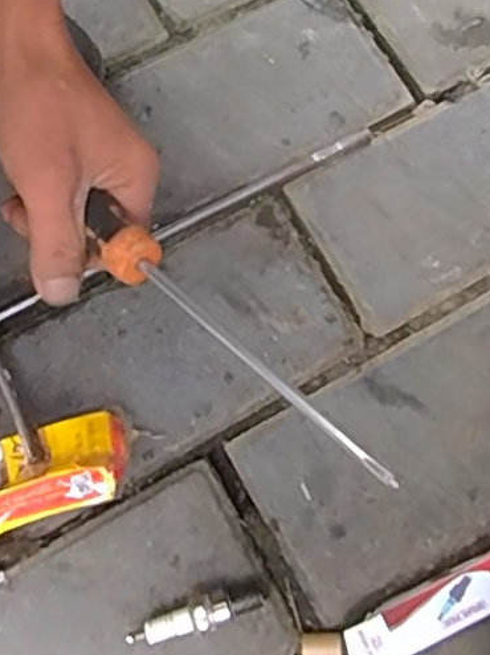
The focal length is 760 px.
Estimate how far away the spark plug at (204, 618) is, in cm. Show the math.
Edges: (132, 644), (252, 592)
Physical size ~ 7.1 cm
Size in the image = sqrt((252 - 132)**2 + (644 - 592)**2) = 131 px
Distance from the camera = focal length * physical size / size in the image = 760 * 7.1 / 131 = 41.2 cm
